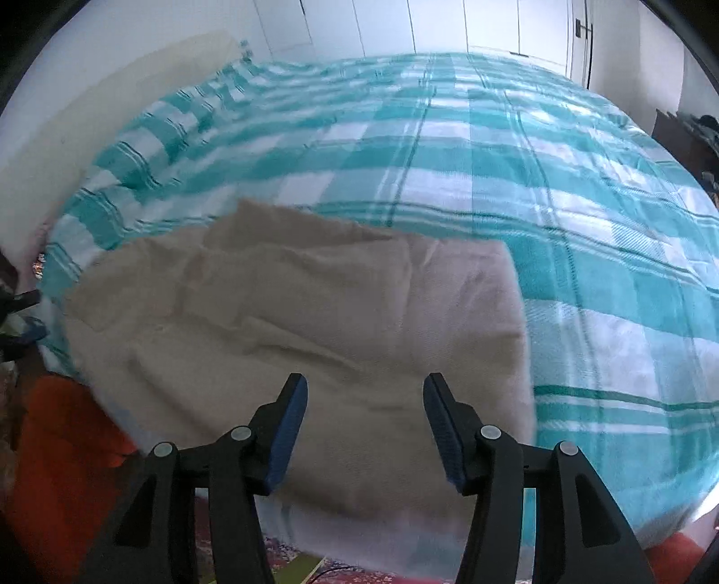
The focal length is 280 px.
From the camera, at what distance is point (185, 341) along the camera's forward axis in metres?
0.202

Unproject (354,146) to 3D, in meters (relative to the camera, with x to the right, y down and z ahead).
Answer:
(-0.013, -0.244, 0.370)

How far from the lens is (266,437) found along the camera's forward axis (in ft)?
0.244

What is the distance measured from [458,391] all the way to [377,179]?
0.265 meters

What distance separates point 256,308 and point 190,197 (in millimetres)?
372

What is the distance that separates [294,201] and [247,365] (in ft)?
0.742

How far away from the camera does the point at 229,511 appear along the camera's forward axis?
45 mm

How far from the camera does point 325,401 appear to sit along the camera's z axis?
0.145 m

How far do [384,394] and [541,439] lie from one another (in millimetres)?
93

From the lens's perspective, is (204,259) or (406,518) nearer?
(406,518)

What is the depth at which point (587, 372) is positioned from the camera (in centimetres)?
13.2

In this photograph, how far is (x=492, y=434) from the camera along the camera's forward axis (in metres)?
0.072

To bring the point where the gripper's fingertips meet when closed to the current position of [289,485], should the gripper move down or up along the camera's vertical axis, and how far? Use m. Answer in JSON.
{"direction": "down", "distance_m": 0.057}

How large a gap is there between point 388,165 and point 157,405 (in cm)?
35.7

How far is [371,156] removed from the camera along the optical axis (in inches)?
13.47

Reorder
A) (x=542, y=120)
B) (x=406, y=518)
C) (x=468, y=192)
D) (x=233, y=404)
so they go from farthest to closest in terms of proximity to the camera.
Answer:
(x=542, y=120)
(x=468, y=192)
(x=233, y=404)
(x=406, y=518)

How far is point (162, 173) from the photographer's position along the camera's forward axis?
0.561 metres

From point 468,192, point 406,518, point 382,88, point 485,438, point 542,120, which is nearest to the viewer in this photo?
point 485,438

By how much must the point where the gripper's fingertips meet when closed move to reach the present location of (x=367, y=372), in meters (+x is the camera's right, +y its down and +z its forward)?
(0.002, 0.001, 0.026)

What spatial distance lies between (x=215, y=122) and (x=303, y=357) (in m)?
0.956

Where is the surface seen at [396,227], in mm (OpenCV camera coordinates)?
(32, -74, 251)

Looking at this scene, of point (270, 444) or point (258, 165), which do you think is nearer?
point (270, 444)

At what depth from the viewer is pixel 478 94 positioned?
18.20 inches

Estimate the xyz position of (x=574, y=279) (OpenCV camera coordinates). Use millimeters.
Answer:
(181, -24, 184)

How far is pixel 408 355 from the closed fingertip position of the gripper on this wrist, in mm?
37

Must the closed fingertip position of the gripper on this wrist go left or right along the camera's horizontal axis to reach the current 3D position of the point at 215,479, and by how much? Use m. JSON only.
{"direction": "left", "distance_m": 0.039}

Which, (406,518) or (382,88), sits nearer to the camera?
(406,518)
